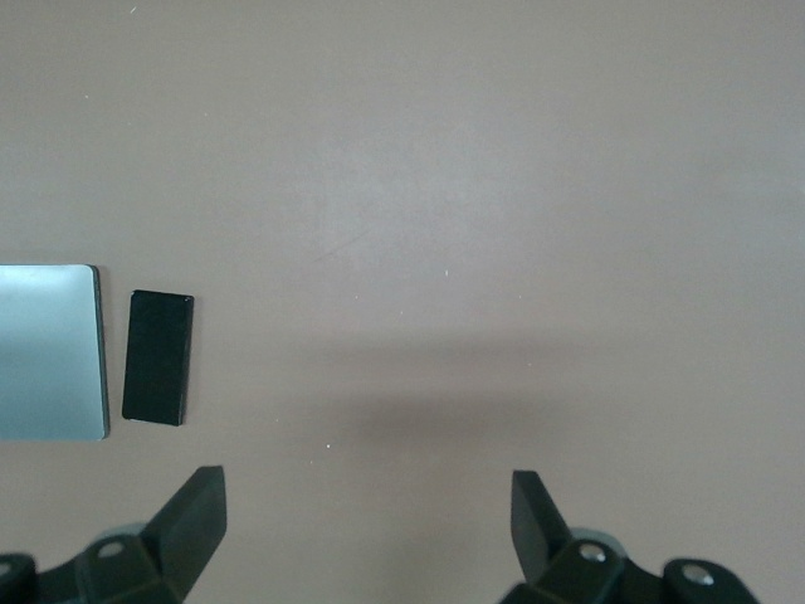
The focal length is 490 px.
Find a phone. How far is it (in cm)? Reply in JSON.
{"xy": [159, 356], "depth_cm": 56.9}
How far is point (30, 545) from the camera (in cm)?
60.7
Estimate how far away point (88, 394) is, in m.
0.577
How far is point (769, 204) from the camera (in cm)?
54.7
